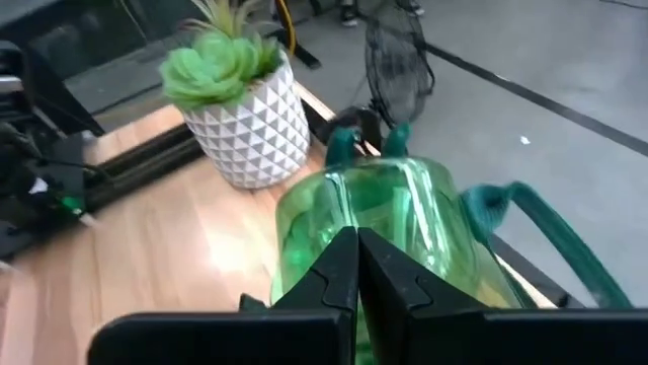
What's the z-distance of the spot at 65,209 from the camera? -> About 16.4 in
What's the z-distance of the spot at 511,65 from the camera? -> About 76.6 in
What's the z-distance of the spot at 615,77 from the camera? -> About 67.5 in
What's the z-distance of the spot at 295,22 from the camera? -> About 119.5 in
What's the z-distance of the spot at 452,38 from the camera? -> About 89.5 in
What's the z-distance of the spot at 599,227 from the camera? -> About 47.3 in
